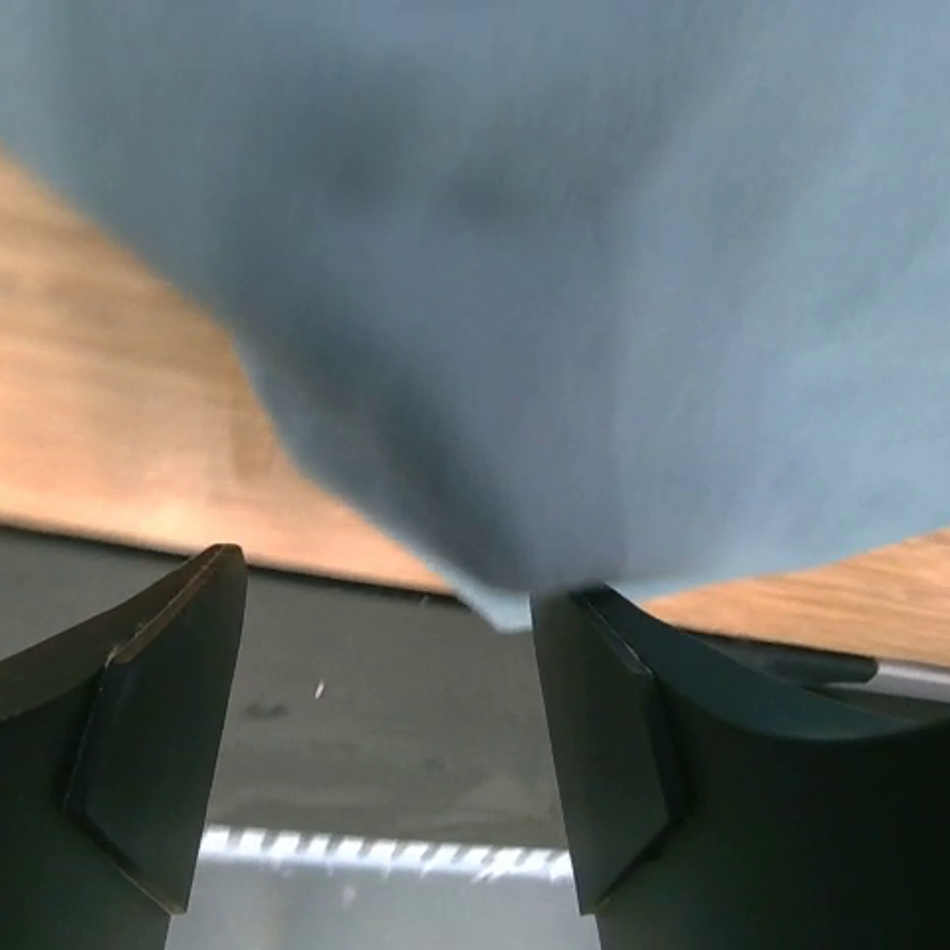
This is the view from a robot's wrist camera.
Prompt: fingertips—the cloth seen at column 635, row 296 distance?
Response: 68 mm

